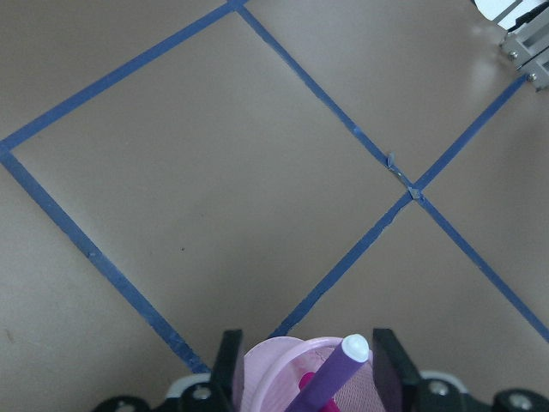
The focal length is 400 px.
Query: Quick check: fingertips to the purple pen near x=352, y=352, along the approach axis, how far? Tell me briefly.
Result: 3.9 cm from the fingertips.
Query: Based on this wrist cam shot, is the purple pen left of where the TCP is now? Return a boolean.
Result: false
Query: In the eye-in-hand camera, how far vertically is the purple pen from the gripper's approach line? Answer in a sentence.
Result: I'd say 2.0 cm down.
